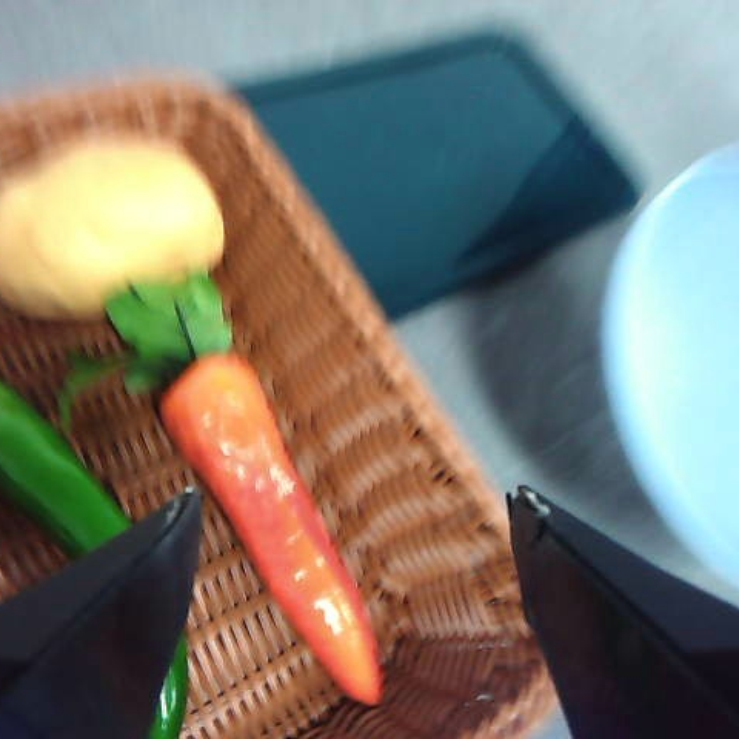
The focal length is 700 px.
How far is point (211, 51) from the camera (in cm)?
40.1
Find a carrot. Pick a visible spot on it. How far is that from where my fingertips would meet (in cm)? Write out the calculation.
Where the fingertips would meet: at (357, 511), depth ≈ 13.3 cm
Carrot: at (264, 501), depth ≈ 25.8 cm
Ahead = object depth − fingertip depth = 25.8 − 13.3 = 12.5 cm
Right of the fingertips ≈ -3.5 cm
Down from the fingertips ≈ 2.1 cm
Distance = √(ahead² + right² + down²) = √(12.5² + (-3.5)² + 2.1²) = 13.1 cm
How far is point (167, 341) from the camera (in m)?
0.273
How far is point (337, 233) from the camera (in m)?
0.370
